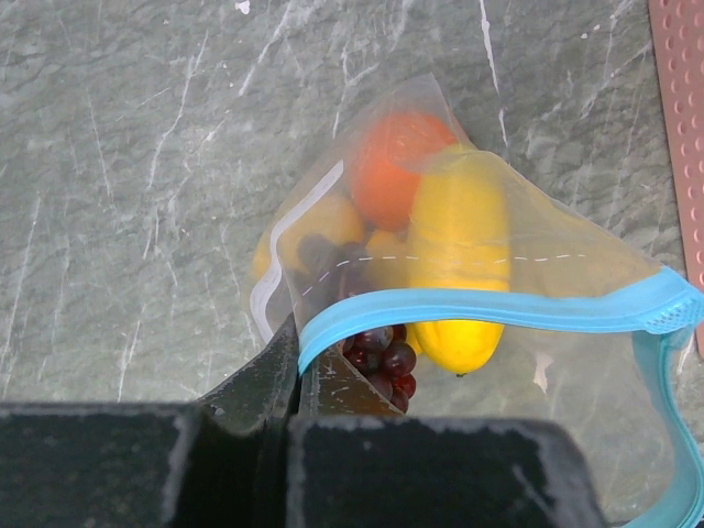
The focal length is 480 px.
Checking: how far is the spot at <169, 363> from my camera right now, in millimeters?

370 millimeters

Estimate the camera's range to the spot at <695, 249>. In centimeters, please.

33.5 centimeters

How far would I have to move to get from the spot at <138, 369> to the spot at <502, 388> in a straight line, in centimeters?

28.5 centimeters

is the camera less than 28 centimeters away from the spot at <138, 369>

no

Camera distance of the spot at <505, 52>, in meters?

0.361 meters

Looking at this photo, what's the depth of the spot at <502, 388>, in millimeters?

362 millimeters

